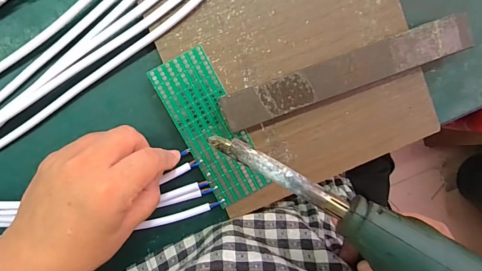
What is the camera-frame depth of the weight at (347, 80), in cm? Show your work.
Edge pixels: (225, 117), (469, 29)
True size across the view ≈ 21.3 cm
Size in pixels = √((469 − 225)² + (117 − 29)²) = 259 px
Focal length ≈ 330 px
Distance from the camera = focal length × true size ÷ size in pixels = 330 × 21.3 ÷ 259 = 27.1 cm
